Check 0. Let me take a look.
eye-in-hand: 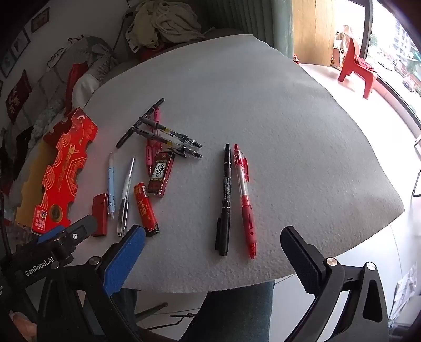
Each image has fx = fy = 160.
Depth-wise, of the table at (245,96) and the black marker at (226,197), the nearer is the black marker.
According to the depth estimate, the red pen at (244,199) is 16.9 centimetres from the camera.
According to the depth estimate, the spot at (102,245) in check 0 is 18.7 centimetres from the camera.
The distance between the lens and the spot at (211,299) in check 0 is 20.6 centimetres.
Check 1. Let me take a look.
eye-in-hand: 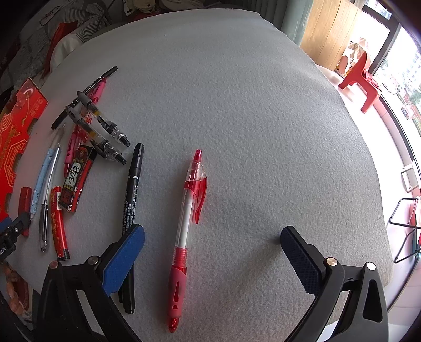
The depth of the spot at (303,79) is 17.3 centimetres.
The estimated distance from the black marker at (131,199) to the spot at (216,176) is 6.8 centimetres.
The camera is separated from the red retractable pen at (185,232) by 10.3 centimetres.
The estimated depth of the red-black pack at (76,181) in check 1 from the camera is 11.0 centimetres.
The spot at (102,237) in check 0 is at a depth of 19.3 centimetres.
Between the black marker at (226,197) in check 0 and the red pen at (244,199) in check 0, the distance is 2.0 centimetres.
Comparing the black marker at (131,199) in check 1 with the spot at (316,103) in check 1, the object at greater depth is the spot at (316,103) in check 1.
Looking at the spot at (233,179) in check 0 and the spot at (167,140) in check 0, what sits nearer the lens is the spot at (233,179) in check 0.
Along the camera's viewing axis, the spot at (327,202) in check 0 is 15.5 centimetres out.
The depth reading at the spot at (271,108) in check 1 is 14.9 centimetres.
